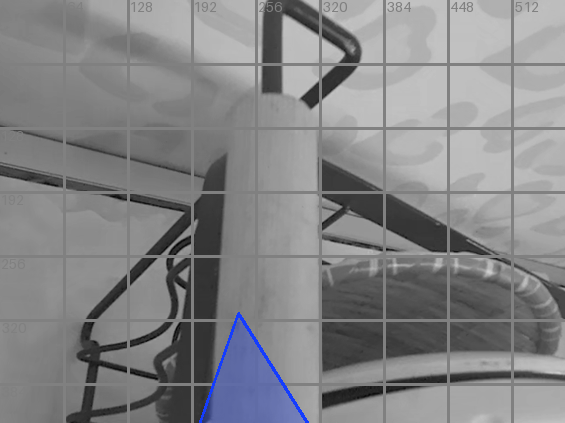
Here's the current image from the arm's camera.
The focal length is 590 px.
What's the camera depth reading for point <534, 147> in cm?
44.3 cm
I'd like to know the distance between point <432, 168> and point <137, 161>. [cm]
21.6 cm
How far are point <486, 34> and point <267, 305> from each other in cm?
27.1 cm
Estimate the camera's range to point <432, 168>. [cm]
44.4 cm
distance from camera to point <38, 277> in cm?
27.5 cm
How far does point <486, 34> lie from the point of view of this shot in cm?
32.3 cm
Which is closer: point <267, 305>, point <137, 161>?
point <267, 305>
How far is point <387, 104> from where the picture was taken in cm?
36.3 cm
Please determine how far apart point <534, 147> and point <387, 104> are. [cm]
14.6 cm
